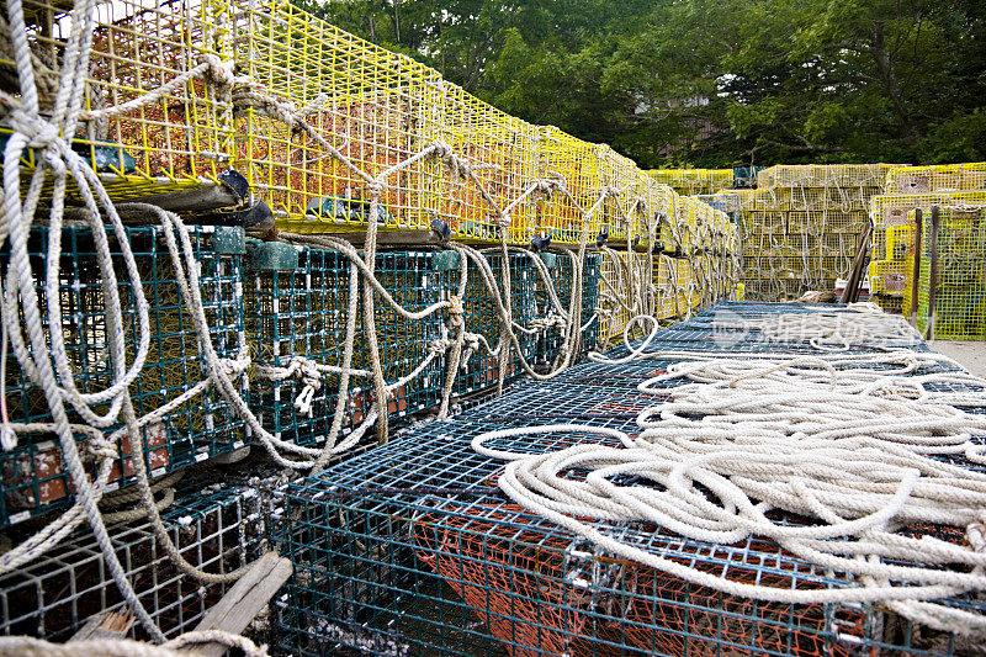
The width of the lobster trap at pixel (318, 337) is 0.54 metres.
The distance between the lens and the lobster trap at pixel (318, 337) is 2.50 metres.
